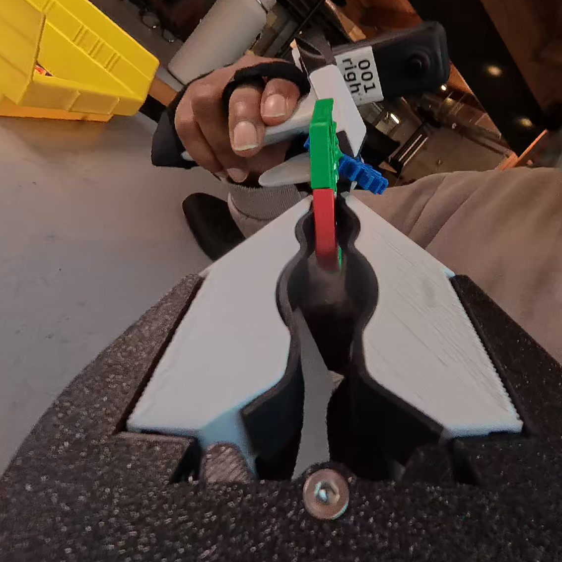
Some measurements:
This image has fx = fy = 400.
How far away from the viewer does point (239,258) sit?
104 mm
Distance between point (104,315) and point (464,198) please
360 mm
Depth to point (104,315), please.
274 mm
How far is point (89,51) from where the picture was taken?
503 mm
Where along the depth axis is point (458,374), counting from the camera?
71 mm
Estimate the real-world distance between point (380,149) and point (89,51).
3928 mm
